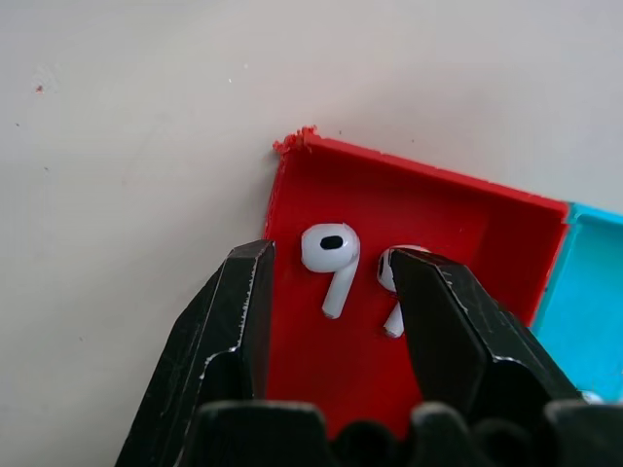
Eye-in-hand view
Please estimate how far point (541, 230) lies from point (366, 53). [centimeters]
6.9
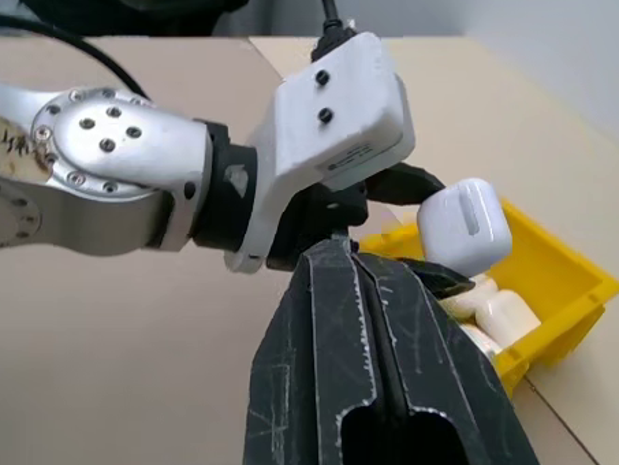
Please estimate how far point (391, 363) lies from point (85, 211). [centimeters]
16.9
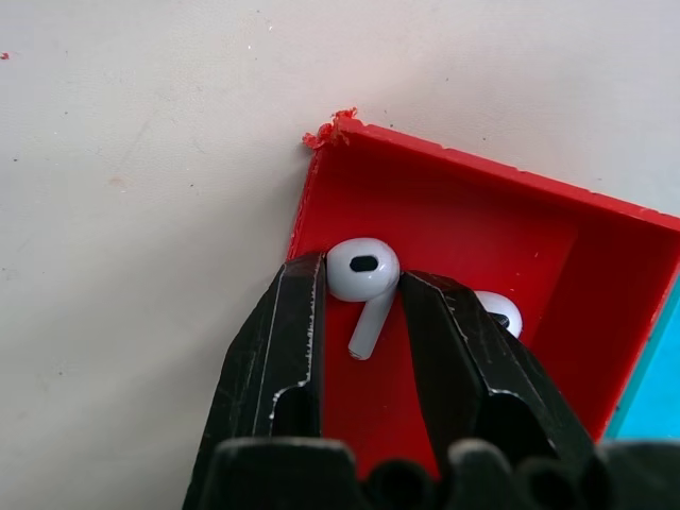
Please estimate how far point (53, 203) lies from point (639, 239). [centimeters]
13.0
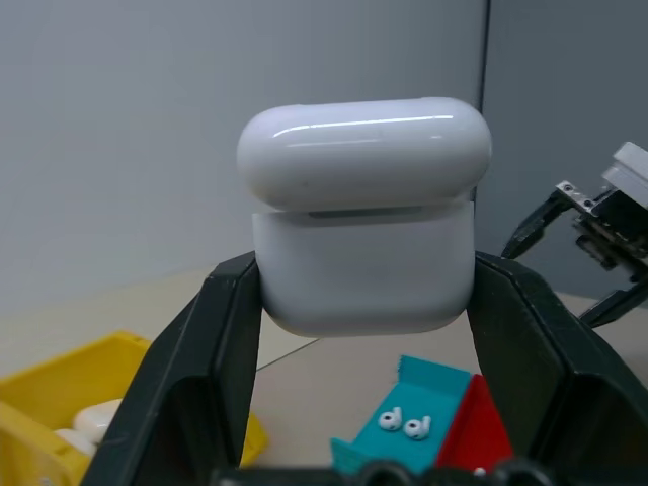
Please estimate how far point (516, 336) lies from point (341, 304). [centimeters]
3.5
